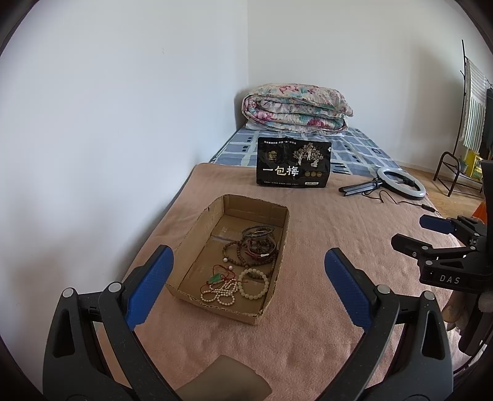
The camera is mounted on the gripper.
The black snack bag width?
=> 15.2 cm.
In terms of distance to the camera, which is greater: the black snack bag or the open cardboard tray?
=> The black snack bag.
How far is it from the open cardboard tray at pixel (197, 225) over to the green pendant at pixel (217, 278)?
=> 11.2 cm.
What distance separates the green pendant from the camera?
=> 31.8 cm.
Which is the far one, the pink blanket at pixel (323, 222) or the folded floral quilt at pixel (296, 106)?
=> The folded floral quilt.
